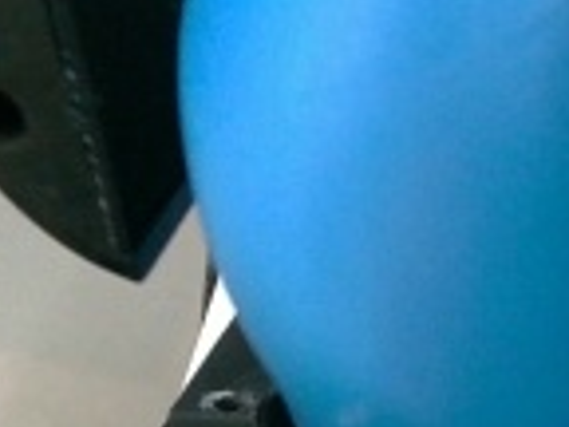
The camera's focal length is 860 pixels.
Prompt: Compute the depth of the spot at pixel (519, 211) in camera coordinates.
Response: 4.1 centimetres, roughly.

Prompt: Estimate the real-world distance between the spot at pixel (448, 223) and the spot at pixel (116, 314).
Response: About 120.7 centimetres apart.

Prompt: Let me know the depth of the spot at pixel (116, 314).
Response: About 122.0 centimetres from the camera.

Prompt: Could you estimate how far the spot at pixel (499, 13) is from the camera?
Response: Somewhere near 4.0 centimetres.

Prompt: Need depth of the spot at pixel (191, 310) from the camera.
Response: Approximately 120.8 centimetres.

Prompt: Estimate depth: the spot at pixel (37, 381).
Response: Looks like 116.7 centimetres.

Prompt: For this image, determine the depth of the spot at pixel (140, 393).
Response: Its depth is about 114.0 centimetres.

